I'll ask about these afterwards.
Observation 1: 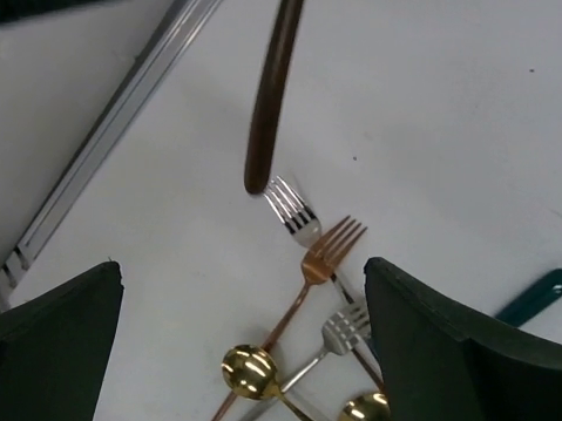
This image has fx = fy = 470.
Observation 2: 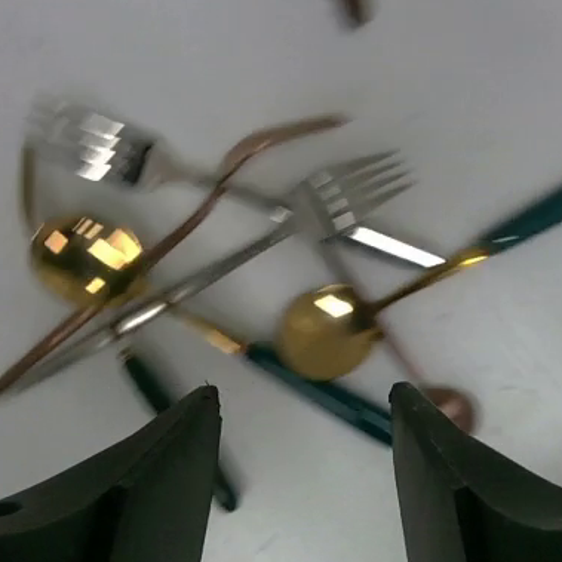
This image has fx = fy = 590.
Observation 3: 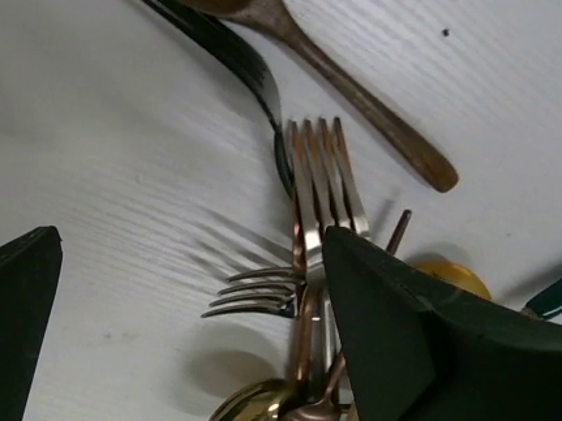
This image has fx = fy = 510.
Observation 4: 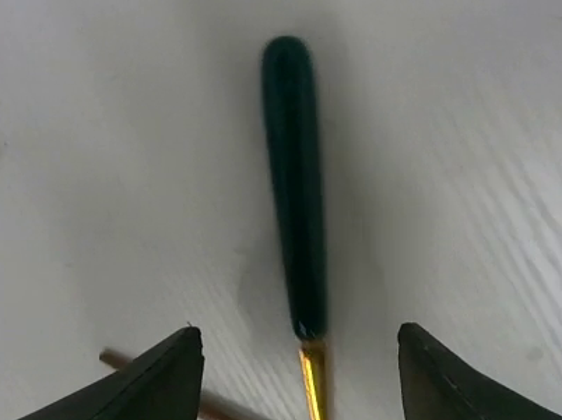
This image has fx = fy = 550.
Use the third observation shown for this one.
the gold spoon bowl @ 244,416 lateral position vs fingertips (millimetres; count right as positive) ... +20
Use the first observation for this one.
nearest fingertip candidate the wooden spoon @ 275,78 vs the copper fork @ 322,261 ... wooden spoon
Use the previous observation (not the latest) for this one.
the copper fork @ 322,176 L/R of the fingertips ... right
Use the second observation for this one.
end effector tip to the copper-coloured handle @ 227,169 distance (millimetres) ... 151
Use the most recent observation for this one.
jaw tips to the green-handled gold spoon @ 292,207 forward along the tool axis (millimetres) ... 35
